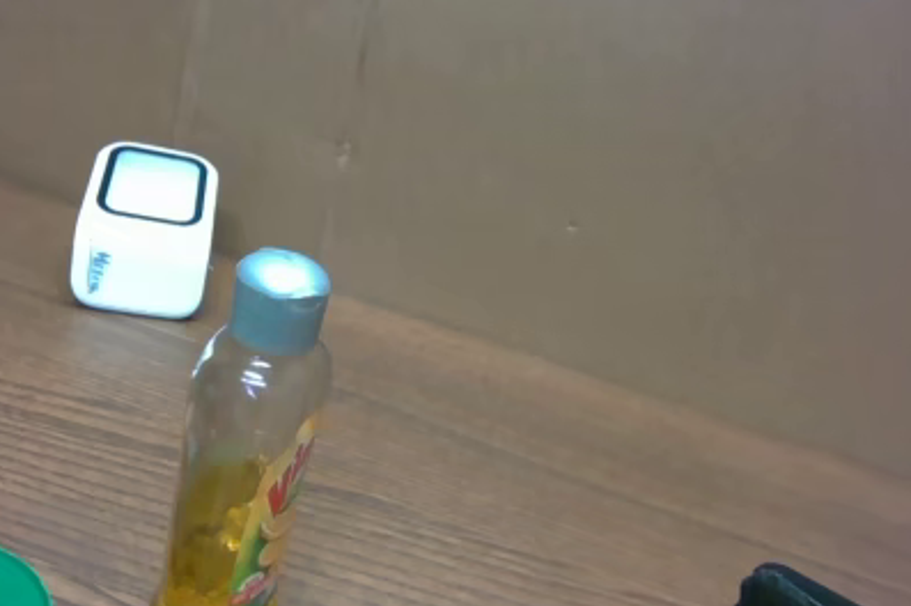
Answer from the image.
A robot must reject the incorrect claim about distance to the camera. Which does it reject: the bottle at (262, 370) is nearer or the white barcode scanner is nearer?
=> the white barcode scanner is nearer
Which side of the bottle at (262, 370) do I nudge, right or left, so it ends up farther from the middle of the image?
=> right
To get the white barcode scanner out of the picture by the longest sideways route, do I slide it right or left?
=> right
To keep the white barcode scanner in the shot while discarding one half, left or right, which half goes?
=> right
